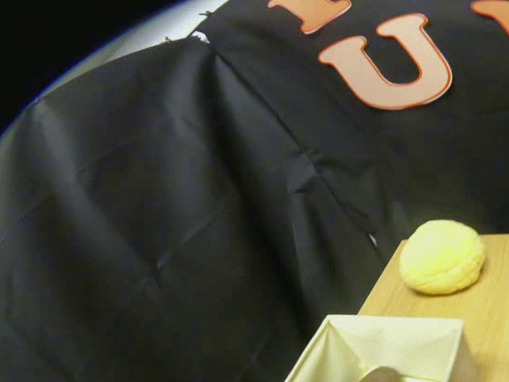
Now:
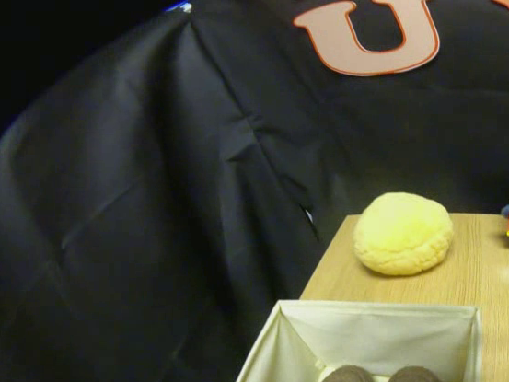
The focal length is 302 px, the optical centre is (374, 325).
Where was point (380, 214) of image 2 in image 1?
[419, 242]
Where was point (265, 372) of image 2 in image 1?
[313, 370]
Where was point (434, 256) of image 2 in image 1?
[466, 277]
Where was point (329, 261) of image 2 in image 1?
[384, 282]
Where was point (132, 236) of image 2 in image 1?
[215, 260]
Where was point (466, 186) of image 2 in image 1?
[504, 206]
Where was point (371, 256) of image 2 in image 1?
[412, 279]
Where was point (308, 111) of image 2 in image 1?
[359, 145]
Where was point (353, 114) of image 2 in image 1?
[398, 146]
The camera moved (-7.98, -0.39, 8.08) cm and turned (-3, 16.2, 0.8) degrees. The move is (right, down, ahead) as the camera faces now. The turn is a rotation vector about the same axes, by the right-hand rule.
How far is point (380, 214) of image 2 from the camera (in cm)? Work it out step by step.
Same point in image 1: (419, 242)
Lens distortion: too large to triangulate
Depth by eye ≈ 44.1 cm
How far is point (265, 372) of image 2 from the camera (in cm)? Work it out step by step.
Same point in image 1: (313, 370)
Lens distortion: too large to triangulate
Depth by eye ≈ 26.9 cm
